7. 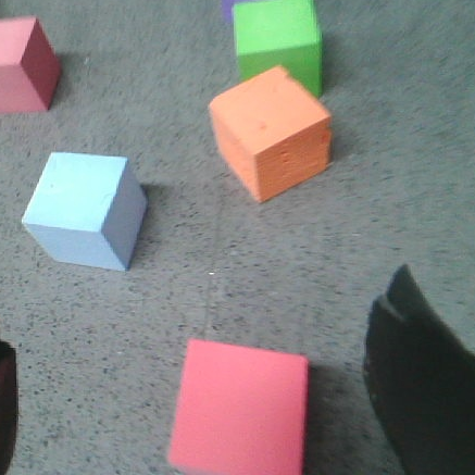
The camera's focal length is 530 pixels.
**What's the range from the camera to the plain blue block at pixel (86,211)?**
about 13.9 in

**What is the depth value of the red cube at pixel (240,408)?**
about 10.4 in

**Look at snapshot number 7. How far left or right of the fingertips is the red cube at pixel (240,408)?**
right by 1.1 in

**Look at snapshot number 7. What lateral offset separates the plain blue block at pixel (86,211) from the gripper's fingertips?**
left by 2.5 in

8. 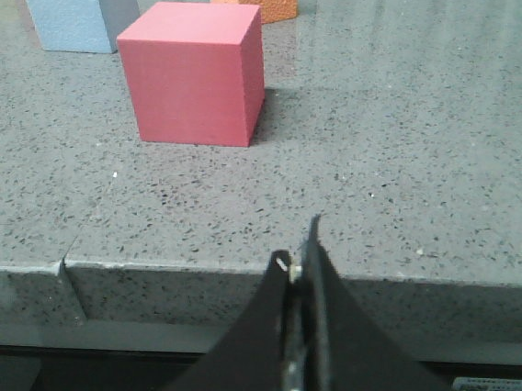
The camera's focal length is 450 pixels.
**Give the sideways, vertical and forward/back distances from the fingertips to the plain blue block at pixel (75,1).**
left by 6.5 in, up by 2.5 in, forward by 10.3 in

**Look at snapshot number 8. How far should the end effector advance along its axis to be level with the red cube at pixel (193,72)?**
about 5.2 in

